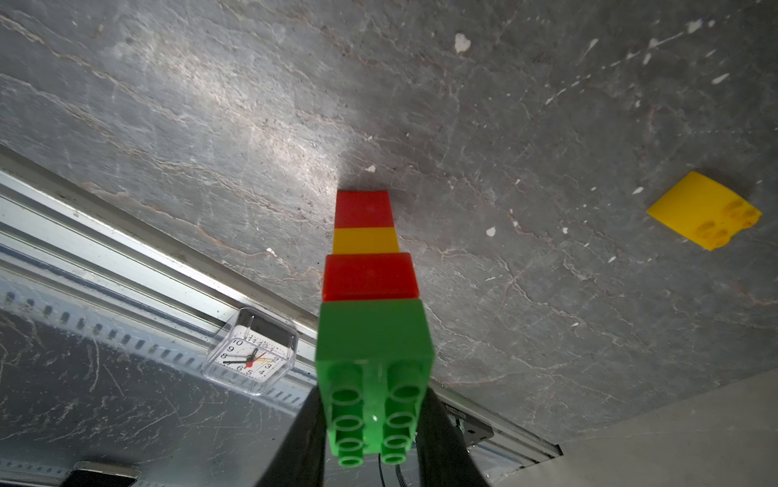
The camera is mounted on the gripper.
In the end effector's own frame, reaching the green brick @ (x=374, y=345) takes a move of 1 millimeter to the left, 32 millimeters up and 8 millimeters back.
